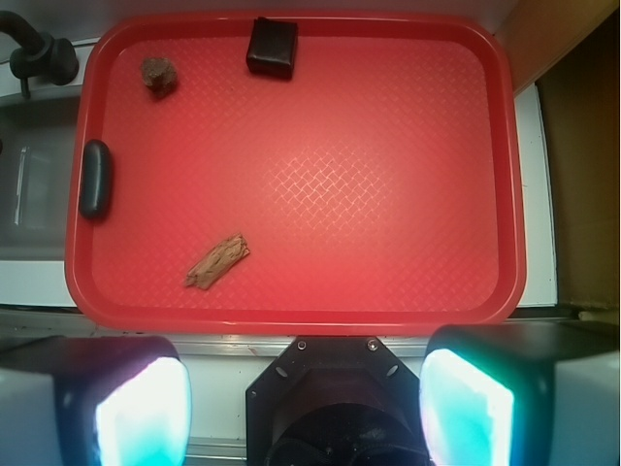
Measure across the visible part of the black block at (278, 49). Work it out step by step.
Physical size ≈ 4.0 cm
Opposite edges: (250, 45), (295, 52)
Size in pixels = √((295 − 250)² + (52 − 45)²) = 46 px
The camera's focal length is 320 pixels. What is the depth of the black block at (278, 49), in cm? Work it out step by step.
Distance = focal length × physical size ÷ size in pixels = 320 × 4.0 ÷ 46 = 27.8 cm
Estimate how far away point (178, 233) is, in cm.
27.2
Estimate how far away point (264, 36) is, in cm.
27.1
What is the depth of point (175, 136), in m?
0.279
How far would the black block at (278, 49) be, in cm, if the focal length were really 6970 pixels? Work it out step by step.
Distance = focal length × physical size ÷ size in pixels = 6970 × 4.0 ÷ 46 = 606.1 cm
